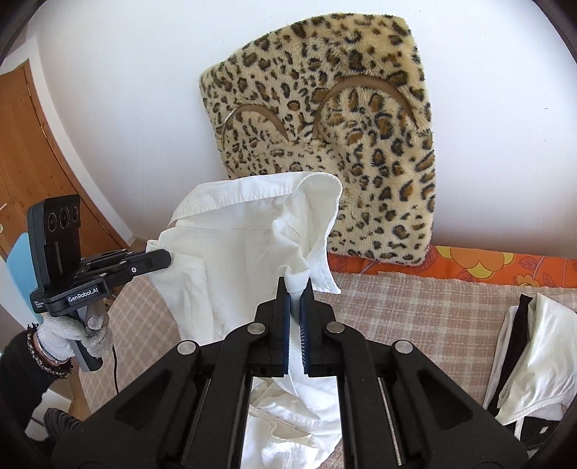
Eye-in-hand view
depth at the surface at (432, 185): 0.237 meters
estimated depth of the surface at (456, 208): 0.303 meters
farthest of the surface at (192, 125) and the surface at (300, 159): the surface at (192, 125)
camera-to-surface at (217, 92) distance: 0.313 meters
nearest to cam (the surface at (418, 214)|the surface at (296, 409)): the surface at (296, 409)
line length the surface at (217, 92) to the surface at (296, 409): 0.483 meters
